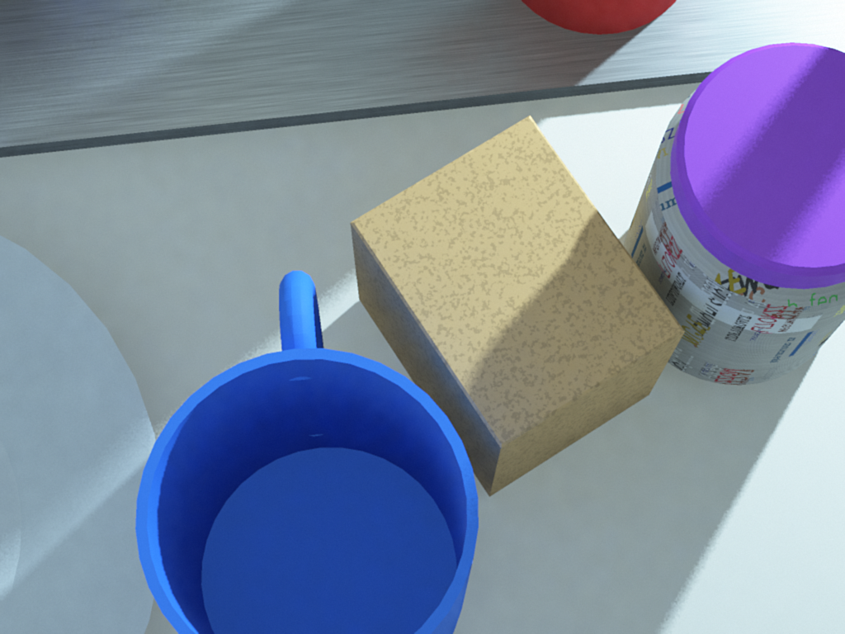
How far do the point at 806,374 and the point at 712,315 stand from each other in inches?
3.21

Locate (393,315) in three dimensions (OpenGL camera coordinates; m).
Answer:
(-0.009, 0.000, -0.507)

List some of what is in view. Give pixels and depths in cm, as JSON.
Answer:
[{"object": "jar", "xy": [750, 215], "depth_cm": 44.4}]

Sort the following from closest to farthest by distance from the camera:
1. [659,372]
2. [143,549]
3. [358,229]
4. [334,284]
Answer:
[143,549] < [358,229] < [659,372] < [334,284]

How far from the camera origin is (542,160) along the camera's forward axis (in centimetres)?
48.8

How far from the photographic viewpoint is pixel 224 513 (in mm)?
531

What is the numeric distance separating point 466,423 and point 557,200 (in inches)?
2.90

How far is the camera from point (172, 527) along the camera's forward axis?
461mm

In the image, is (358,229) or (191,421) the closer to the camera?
(191,421)

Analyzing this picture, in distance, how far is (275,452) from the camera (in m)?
0.53

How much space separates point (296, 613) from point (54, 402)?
0.11 metres

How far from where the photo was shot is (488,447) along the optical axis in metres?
0.48

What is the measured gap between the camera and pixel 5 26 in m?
0.58

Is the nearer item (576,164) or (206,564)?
(206,564)

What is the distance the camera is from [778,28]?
577 millimetres

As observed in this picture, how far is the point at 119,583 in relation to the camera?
0.51 meters

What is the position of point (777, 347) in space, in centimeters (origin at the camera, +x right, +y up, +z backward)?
(11.0, -0.9, -49.8)

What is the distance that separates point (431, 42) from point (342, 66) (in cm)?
3.3
